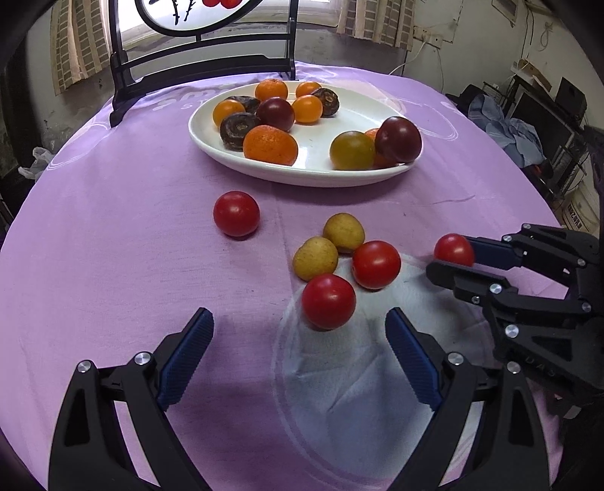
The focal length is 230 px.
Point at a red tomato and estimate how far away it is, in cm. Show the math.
Pixel: (376, 261)
Edges: (376, 240), (376, 289)
Span in the image = 289 - 240 = 49 px
Actual span ≈ 2.9 cm
Distance = focal length · actual span / span in the image = 230 · 2.9 / 49 = 13.6 cm
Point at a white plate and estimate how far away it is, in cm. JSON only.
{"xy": [361, 113], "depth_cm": 28.0}
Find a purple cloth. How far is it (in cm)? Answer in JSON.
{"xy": [114, 249], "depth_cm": 14.0}
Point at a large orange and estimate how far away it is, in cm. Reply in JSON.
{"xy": [265, 144], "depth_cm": 15.8}
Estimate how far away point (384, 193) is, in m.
0.196
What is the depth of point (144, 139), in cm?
22.7
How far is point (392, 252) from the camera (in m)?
0.133
